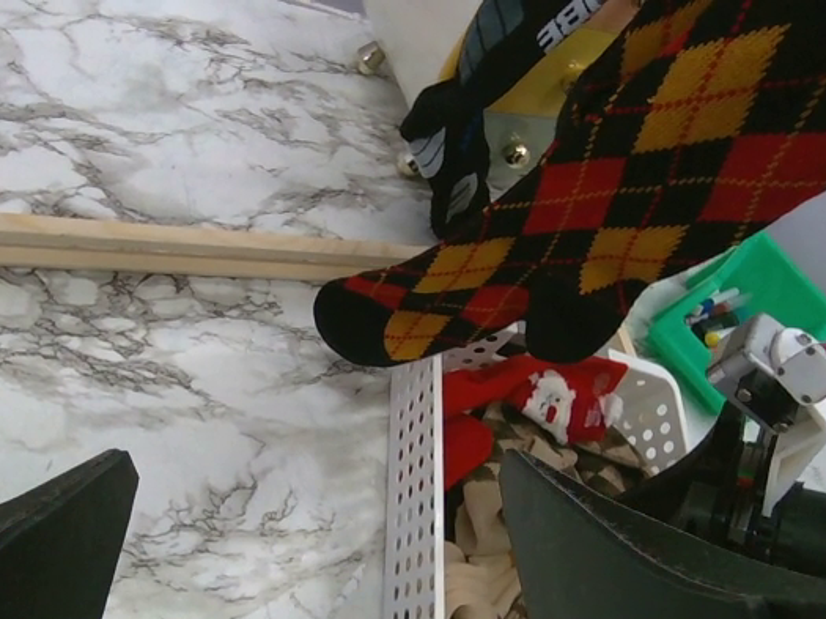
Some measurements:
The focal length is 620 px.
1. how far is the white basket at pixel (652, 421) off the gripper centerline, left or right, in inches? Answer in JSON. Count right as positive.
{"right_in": 9.5}
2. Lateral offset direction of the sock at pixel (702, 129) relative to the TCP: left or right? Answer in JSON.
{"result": "right"}
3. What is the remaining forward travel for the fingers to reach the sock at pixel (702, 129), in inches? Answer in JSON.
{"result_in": 4.5}
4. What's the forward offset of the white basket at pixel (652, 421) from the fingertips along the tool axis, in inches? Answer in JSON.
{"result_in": 7.8}
